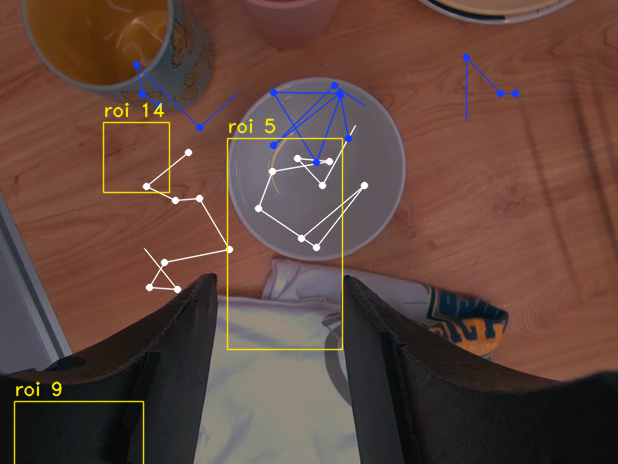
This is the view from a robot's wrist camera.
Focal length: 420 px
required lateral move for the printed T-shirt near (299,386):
Right
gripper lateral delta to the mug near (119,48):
Left by 5.1 inches
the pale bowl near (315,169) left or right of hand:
Right
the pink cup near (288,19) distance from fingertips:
6.4 inches
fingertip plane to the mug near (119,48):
9.7 inches
